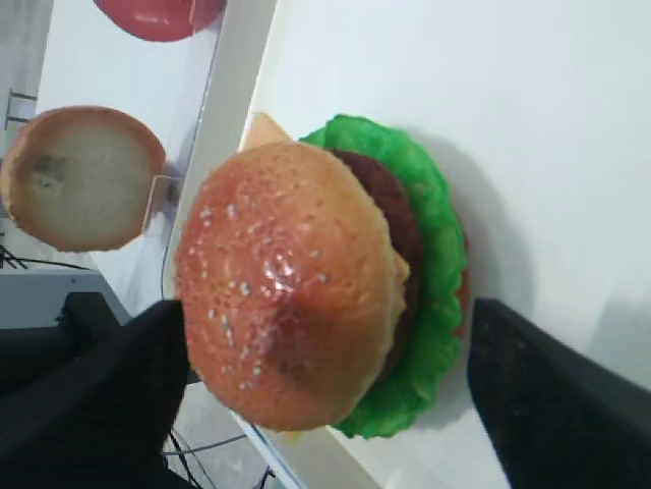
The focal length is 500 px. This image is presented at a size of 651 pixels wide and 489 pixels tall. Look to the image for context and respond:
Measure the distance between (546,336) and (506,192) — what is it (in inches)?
3.29

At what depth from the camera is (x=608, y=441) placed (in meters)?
0.066

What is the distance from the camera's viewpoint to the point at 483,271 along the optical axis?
0.582 feet

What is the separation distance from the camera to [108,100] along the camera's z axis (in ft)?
1.504

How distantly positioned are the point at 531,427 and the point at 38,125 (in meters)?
0.293

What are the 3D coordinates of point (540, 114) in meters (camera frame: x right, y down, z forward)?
(0.070, -0.037, 0.165)

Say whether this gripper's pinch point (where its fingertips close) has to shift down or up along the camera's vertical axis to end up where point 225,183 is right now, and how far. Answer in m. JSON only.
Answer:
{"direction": "up", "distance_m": 0.039}

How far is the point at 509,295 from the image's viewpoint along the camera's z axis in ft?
0.559

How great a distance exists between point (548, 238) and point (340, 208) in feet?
0.238

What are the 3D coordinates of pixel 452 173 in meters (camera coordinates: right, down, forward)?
(0.047, -0.021, 0.188)

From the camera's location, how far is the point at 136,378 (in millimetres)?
93

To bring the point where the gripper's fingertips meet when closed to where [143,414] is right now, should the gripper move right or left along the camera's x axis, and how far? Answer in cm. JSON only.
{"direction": "left", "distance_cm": 3.5}

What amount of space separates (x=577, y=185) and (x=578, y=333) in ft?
0.149

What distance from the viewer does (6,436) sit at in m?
0.064

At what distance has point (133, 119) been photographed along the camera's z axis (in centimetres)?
31.4

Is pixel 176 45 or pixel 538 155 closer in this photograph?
pixel 538 155

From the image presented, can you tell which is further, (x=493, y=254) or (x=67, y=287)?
(x=67, y=287)

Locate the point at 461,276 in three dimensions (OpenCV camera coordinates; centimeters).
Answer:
(4.2, 1.5, 15.9)

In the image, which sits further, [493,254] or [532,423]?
[493,254]

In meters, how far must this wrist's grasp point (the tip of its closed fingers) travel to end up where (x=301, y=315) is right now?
0.013

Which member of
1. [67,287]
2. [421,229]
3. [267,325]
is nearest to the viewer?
[267,325]

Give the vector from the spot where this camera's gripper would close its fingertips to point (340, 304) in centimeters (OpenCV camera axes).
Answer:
(0.4, -0.5, 0.9)

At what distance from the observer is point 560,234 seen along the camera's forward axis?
0.158 meters

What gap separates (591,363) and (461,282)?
8.7 cm

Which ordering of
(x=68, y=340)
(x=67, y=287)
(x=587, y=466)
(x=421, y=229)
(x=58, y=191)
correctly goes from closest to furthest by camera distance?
(x=587, y=466)
(x=421, y=229)
(x=58, y=191)
(x=68, y=340)
(x=67, y=287)

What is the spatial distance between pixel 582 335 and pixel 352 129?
0.105 metres

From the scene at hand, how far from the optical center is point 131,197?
0.325 metres
